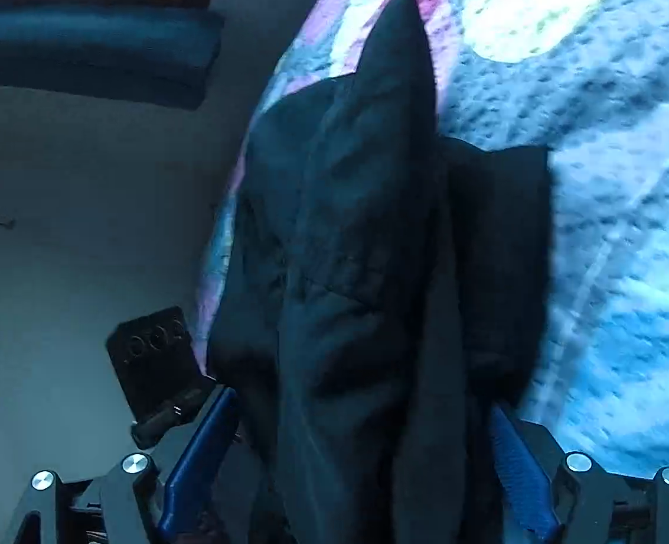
**Question:** The point at (142, 101) or the point at (570, 321): which one is farther away from the camera?
**Answer:** point at (142, 101)

**Question:** The point at (99, 320) or the point at (492, 400): which one is farther away from the camera?
**Answer:** point at (99, 320)

**Question:** The point at (637, 468) or the point at (557, 92): which one is farther away from the camera?
**Answer:** point at (557, 92)

**Question:** The point at (551, 71) — depth (meters)? Roughly is fine. Just the number.
**Answer:** 0.10

